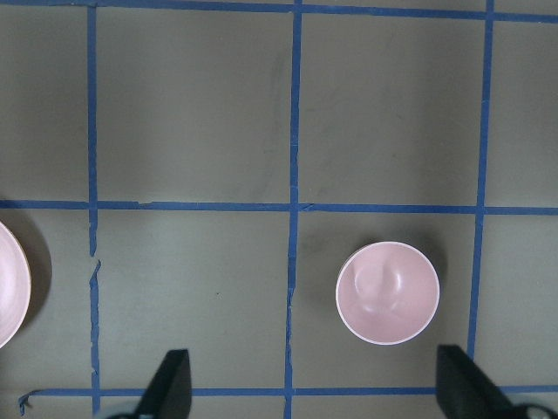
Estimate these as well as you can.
**How much more forward travel do the fingers need to be level with the bowl @ (388, 285) (cm)? Number only.**
34.4

**Camera view: the bowl @ (388, 285) left or right of the gripper?**
right

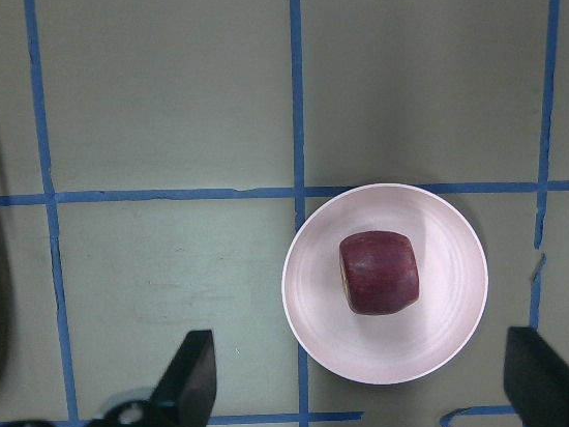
**How much more forward travel do the fingers need to be level with the apple @ (379, 262) (cm)? Number only.**
24.4

**Camera view: the apple @ (379, 262) left or right of the gripper?**
right

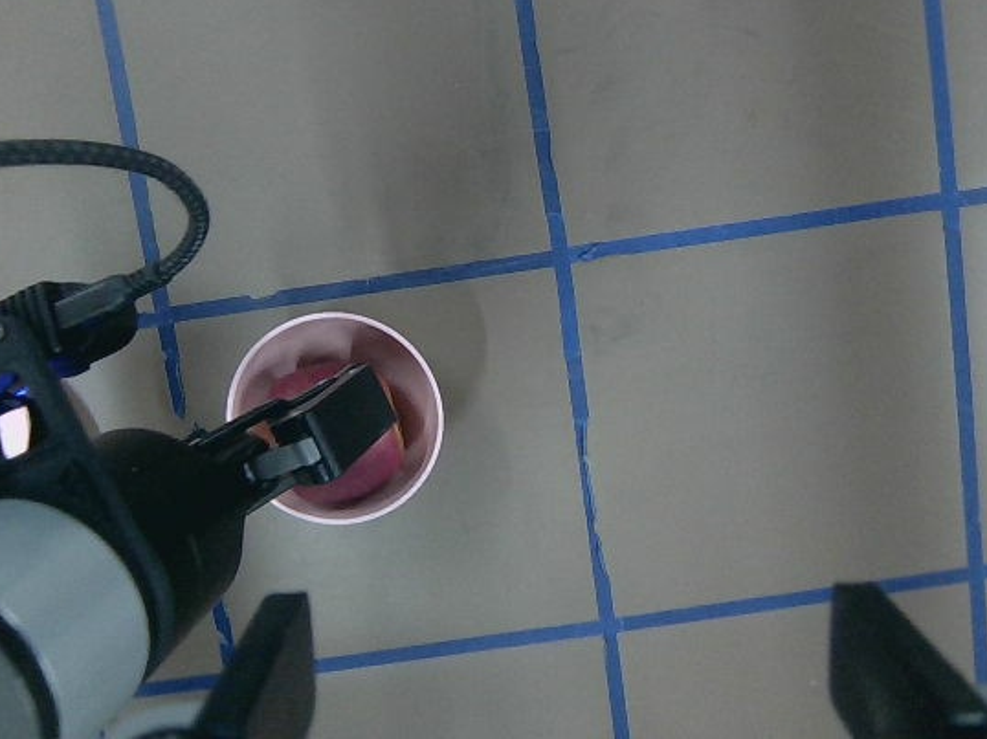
**How much more forward travel do the fingers need to be level with the apple @ (386, 459) (cm)? Number only.**
33.0

**Camera view: the apple @ (386, 459) left or right of the gripper?**
left

